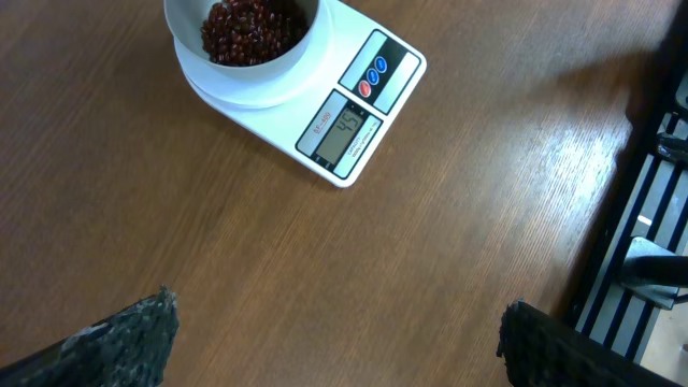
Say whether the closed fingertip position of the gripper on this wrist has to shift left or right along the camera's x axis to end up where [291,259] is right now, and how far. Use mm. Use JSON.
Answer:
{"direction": "left", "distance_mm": 48}

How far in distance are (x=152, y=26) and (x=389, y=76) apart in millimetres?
250

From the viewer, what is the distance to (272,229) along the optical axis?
0.325m

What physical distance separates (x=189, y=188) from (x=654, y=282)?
1.363ft

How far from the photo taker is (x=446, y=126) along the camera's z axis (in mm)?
344

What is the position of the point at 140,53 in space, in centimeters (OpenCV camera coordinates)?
(-20.8, -14.4, 35.2)

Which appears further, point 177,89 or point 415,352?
point 177,89

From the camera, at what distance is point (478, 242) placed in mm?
326

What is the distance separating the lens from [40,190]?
0.328 metres

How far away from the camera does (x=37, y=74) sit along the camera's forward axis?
346 millimetres

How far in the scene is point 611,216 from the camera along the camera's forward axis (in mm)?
326

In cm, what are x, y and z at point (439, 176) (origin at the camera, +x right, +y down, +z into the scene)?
(9.0, -1.7, 33.6)

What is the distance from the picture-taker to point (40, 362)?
0.193 ft

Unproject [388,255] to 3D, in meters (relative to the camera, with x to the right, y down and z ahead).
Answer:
(0.040, 0.056, 0.323)

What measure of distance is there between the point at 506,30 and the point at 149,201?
1.301 feet

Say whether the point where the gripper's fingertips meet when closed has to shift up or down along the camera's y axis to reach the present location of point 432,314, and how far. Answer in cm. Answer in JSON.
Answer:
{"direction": "down", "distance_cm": 7.5}

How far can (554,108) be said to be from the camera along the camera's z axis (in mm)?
349

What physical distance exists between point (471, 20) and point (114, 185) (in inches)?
15.48

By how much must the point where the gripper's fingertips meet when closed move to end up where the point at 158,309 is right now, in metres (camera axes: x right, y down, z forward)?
(-0.045, -0.005, -0.009)

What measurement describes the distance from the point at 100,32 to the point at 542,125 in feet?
1.504

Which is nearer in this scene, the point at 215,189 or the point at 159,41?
the point at 215,189

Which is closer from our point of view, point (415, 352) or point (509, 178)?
point (415, 352)

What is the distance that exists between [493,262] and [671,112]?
22.7cm

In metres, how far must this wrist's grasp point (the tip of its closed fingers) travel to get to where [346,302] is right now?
0.230

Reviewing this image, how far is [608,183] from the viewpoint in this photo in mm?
338
